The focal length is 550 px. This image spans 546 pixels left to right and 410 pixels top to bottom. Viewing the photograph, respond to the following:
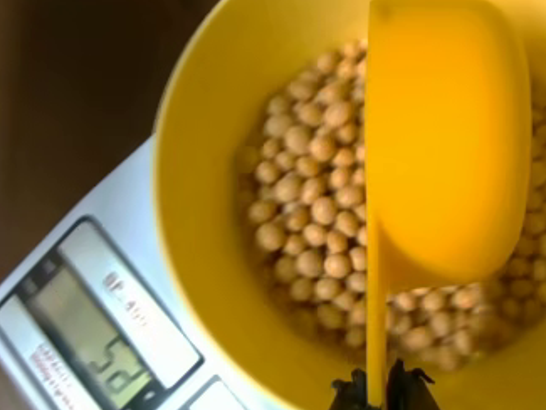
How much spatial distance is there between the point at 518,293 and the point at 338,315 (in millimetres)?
52

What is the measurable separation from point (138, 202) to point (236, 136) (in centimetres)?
5.2

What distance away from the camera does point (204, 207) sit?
15.8cm

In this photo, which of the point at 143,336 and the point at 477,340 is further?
the point at 143,336

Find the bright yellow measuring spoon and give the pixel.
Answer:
(447,118)

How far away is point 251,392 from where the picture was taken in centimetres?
17.6

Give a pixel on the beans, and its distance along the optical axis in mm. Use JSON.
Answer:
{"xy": [313, 217], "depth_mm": 162}

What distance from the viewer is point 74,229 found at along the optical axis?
206mm

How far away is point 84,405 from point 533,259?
15.7 centimetres

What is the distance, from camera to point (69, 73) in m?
0.24

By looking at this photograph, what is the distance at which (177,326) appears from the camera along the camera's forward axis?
0.19m

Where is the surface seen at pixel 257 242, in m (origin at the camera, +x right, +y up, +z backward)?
(-0.004, -0.011, -0.165)

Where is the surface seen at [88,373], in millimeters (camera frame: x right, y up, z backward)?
(-62, -58, -198)

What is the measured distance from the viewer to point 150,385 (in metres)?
0.19

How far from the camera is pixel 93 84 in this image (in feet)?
0.79

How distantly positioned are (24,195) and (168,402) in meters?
0.11

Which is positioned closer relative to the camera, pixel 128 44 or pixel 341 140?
pixel 341 140

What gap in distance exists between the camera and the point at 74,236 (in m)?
0.21
